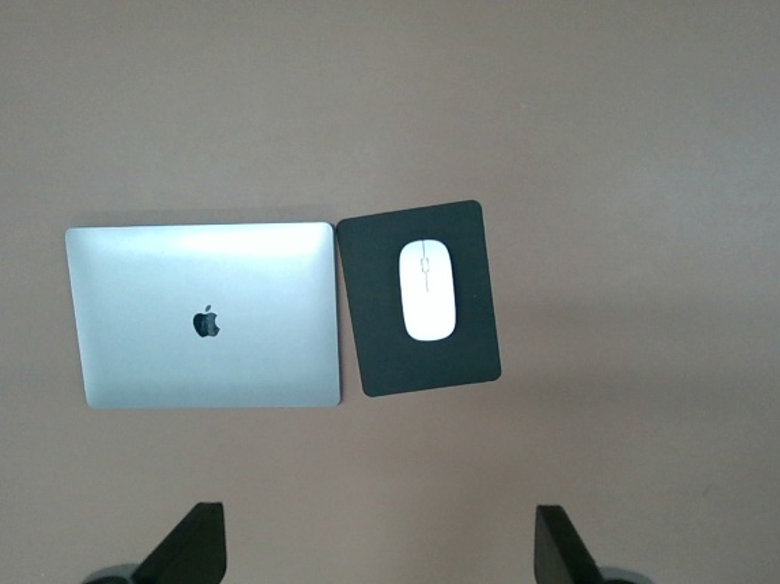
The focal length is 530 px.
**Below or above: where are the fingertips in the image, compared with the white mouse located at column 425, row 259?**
Below.

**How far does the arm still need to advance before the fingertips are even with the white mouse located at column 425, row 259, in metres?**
0.427 metres.

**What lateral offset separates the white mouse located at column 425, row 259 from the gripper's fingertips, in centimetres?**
2.3 centimetres to the right.

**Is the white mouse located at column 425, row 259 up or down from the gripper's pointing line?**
Up.

